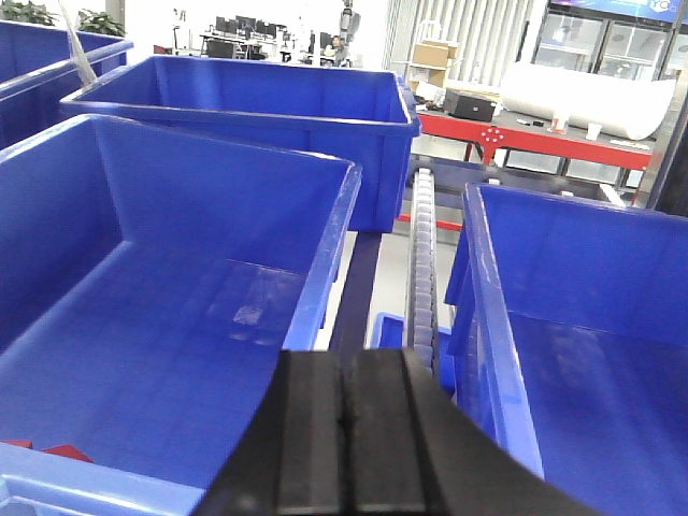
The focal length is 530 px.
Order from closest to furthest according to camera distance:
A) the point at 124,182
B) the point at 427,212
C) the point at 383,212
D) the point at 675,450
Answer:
the point at 675,450 < the point at 124,182 < the point at 383,212 < the point at 427,212

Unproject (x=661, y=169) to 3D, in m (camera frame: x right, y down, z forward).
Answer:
(0.561, -0.126, 0.938)

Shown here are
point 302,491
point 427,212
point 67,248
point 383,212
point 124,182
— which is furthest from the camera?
point 427,212

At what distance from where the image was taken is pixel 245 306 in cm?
63.5

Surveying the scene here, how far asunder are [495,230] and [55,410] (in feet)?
1.654

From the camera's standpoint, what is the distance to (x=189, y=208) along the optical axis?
0.686m

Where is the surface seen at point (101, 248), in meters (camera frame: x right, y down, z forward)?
(-0.311, 0.010, 0.688)

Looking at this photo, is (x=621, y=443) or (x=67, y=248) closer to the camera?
(x=621, y=443)

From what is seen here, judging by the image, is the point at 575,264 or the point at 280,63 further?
the point at 280,63

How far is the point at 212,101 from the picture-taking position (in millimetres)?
1012

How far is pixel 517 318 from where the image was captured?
0.693 meters

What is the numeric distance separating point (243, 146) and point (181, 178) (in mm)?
96

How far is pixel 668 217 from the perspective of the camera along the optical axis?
623mm

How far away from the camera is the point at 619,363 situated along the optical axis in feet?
2.109

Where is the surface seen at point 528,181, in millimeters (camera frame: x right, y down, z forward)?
(401, -129, 1146)

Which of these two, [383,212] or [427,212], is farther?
[427,212]

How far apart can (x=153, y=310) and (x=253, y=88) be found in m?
0.536

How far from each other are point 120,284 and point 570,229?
545 millimetres

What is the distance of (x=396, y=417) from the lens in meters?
0.092

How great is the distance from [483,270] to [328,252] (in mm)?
136

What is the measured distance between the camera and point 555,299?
683mm

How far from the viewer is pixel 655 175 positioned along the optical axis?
950 mm

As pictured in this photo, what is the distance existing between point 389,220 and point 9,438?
1.737ft
